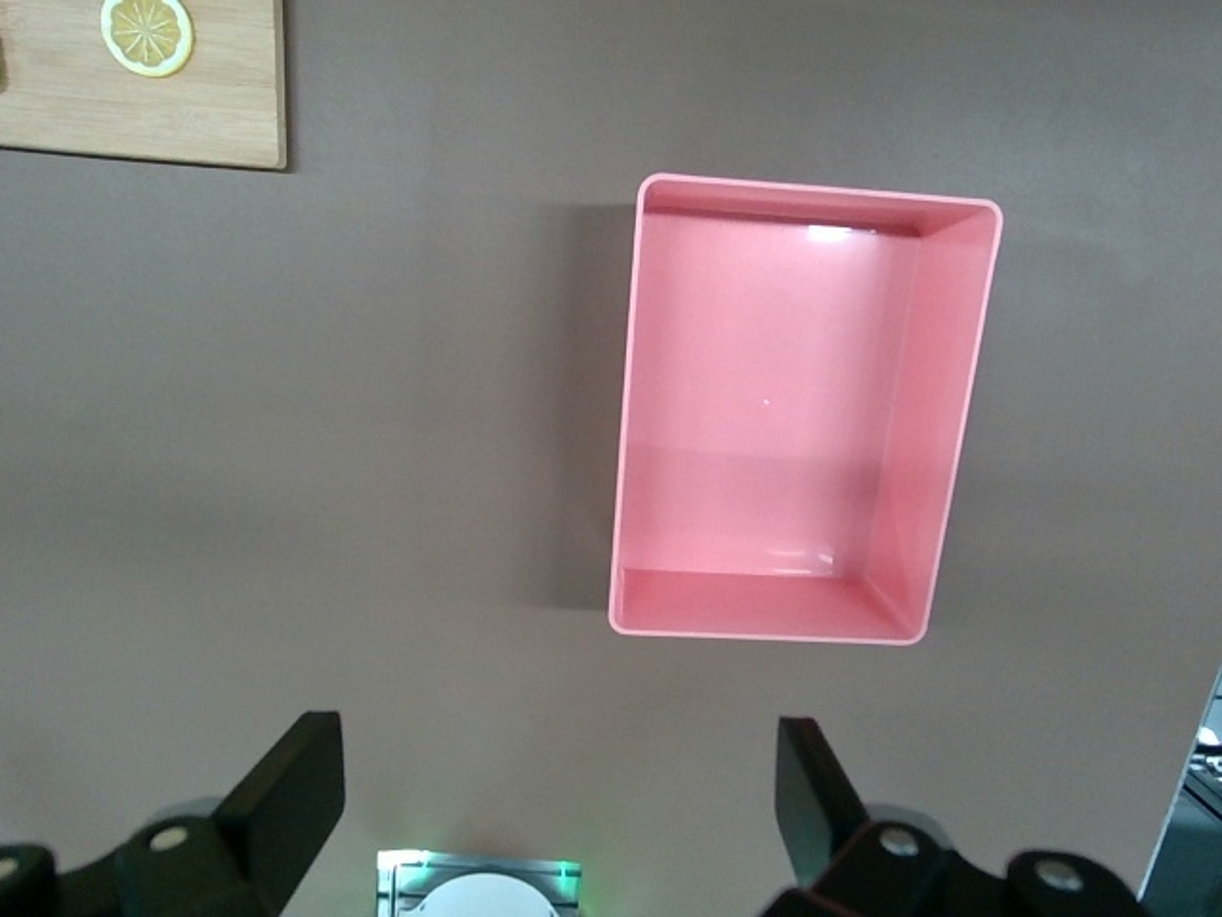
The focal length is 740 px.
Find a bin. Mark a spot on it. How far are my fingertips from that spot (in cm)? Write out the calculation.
Where the fingertips would meet: pixel (566, 730), depth ≈ 16.4 cm
Bin: pixel (948, 423), depth ≈ 53.2 cm
Ahead = object depth - fingertip depth = 53.2 - 16.4 = 36.8 cm
Right of the fingertips ≈ 25.1 cm
Down from the fingertips ≈ -8.7 cm
Distance = √(ahead² + right² + down²) = √(36.8² + 25.1² + (-8.7)²) = 45.4 cm
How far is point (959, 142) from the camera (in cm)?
56.0
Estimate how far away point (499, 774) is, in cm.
68.5
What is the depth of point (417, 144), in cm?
54.6
